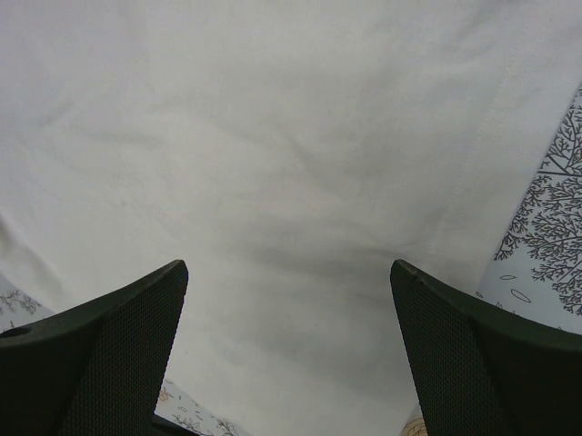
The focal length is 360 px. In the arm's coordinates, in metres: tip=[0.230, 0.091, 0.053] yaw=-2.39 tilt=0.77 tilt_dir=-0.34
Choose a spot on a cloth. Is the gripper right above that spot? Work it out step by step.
Cloth: pixel (284, 145)
Spot straight below the gripper: (322, 243)
Gap right in the picture ≈ -0.022 m
Gap up in the picture ≈ 0.050 m
Picture right, in the arm's axes = (cos(yaw), sin(yaw)) = (cos(-2.39), sin(-2.39)) = (-0.731, -0.683)
Picture up, in the arm's axes = (-sin(yaw), cos(yaw)) = (0.683, -0.731)
Move = gap right * picture right + gap up * picture up = -0.022 * (-0.731, -0.683) + 0.050 * (0.683, -0.731) = (0.050, -0.022) m
Goal = tip + move = (0.230, 0.091) + (0.050, -0.022) = (0.280, 0.069) m
Distance to move = sqrt(0.050^2 + (-0.022)^2) = 0.055 m
Lined up (within 0.02 m)? 0.055 >= 0.02, so no
